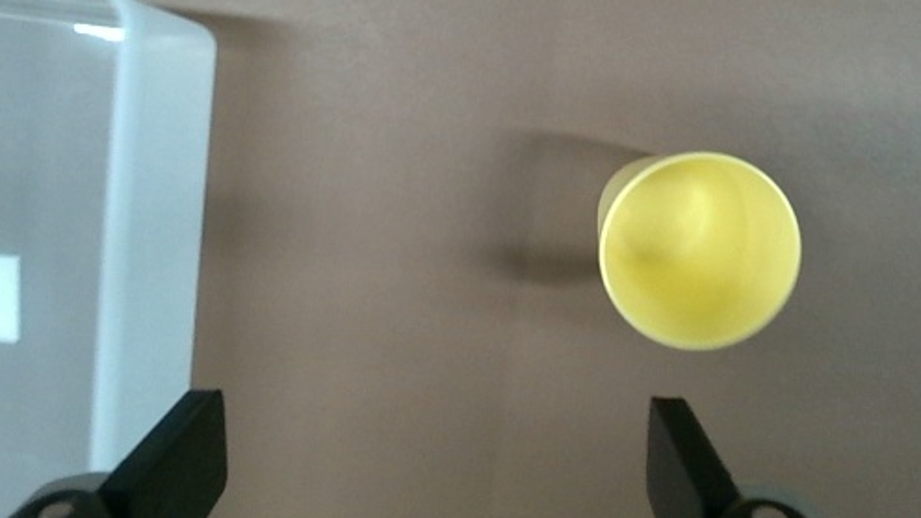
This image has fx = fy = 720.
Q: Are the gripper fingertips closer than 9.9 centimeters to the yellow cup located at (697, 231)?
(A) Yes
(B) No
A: (B) No
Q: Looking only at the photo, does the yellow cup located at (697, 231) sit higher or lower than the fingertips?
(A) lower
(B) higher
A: (B) higher
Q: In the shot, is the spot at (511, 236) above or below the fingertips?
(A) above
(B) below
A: (A) above
